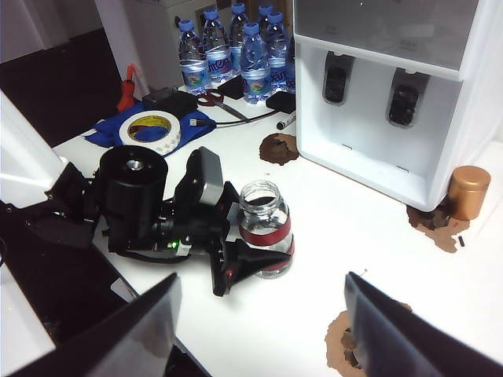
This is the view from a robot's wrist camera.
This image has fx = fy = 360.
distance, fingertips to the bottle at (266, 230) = 31.2 centimetres
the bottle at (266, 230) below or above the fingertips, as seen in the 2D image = above
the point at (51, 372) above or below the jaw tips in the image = below
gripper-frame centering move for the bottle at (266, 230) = right 1.5 centimetres / down 17.3 centimetres
